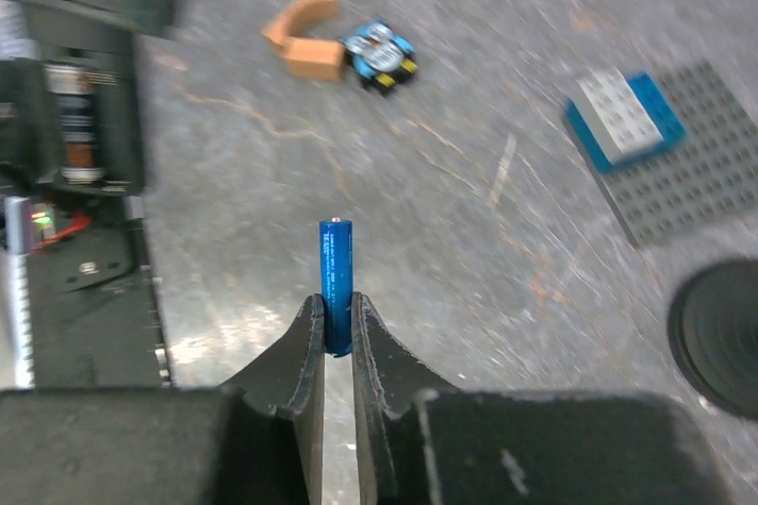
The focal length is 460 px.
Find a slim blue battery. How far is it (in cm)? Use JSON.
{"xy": [336, 275], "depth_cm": 14.2}
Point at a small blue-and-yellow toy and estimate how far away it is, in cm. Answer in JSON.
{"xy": [378, 53], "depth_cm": 41.3}
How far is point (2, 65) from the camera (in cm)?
30.8
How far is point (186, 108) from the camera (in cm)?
44.7
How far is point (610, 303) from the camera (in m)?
0.34
